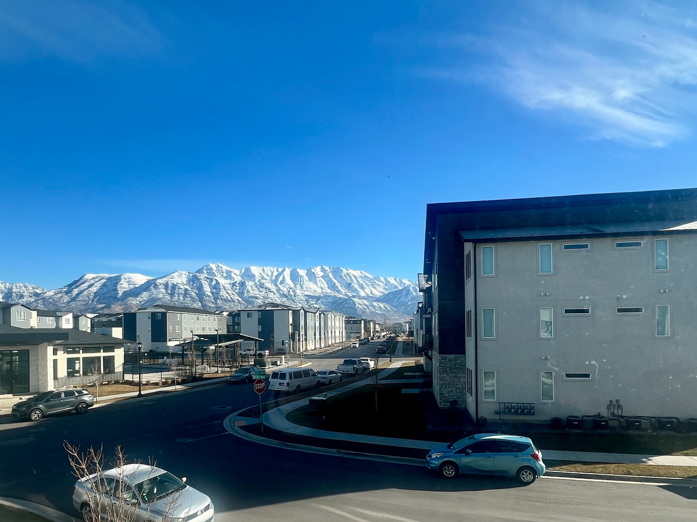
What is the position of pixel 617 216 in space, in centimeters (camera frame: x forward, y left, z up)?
(2976, -1548, 225)

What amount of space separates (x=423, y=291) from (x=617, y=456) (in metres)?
40.0

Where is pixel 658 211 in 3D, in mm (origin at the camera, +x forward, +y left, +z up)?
(29588, -17674, 2479)

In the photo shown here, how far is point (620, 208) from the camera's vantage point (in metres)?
30.1

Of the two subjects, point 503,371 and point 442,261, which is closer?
point 503,371

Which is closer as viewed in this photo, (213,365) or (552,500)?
(552,500)

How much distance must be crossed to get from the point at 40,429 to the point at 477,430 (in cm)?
2225

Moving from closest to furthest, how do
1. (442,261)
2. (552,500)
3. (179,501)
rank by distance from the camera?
(179,501) → (552,500) → (442,261)

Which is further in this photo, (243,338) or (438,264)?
(243,338)

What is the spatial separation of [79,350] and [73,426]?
1862cm

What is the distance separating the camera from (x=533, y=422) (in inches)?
929

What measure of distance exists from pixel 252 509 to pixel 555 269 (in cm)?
1881

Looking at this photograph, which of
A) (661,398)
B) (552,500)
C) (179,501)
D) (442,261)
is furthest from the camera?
(442,261)

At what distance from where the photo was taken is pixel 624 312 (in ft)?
78.6

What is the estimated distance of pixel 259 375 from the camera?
3240cm

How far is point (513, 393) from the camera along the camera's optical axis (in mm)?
24050

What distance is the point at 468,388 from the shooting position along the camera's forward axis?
27216mm

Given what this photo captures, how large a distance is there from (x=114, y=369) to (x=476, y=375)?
35416mm

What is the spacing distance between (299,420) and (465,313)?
37.1 feet

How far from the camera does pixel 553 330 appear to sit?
79.5ft

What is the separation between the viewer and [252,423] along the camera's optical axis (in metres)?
24.7

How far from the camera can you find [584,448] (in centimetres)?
1923

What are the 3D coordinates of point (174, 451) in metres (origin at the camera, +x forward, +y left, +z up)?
(18.53, 7.09, -7.81)
